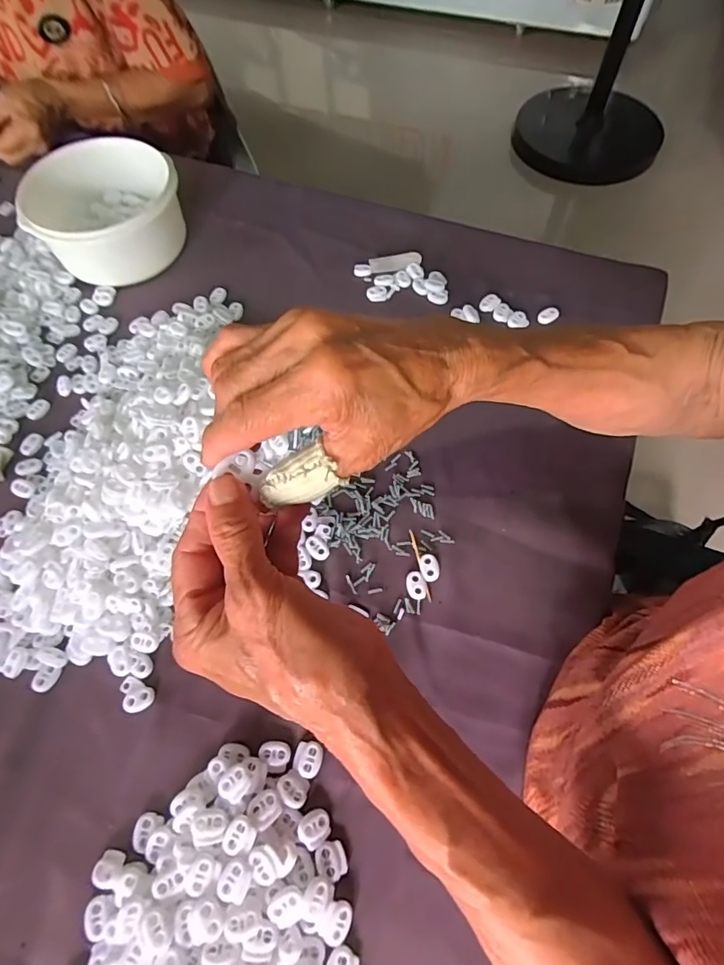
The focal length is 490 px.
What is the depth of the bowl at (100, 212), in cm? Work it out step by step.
Opposite edges: (15, 212), (182, 212)
Real size ≈ 18.4 cm
Size in the image = 182 - 15 = 167 px
Distance = focal length · real size / size in the image = 490 · 18.4 / 167 = 54.0 cm
